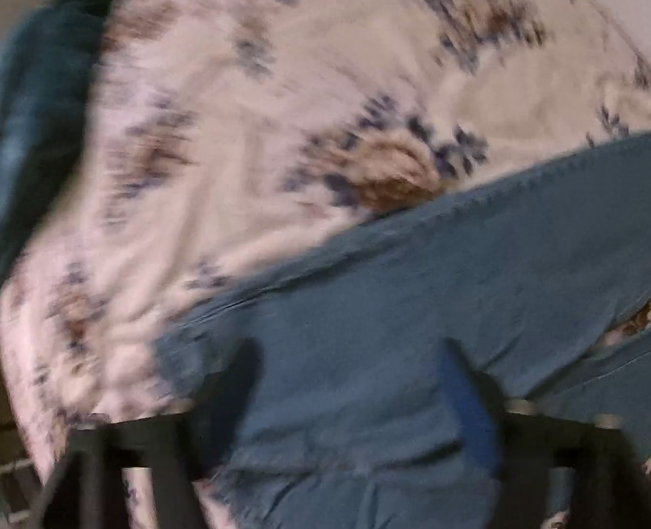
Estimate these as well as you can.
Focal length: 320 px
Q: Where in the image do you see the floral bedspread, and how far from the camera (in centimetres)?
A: (292, 75), 38.9 cm
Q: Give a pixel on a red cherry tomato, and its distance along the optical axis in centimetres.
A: no red cherry tomato in this image
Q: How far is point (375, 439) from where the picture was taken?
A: 30.4 cm
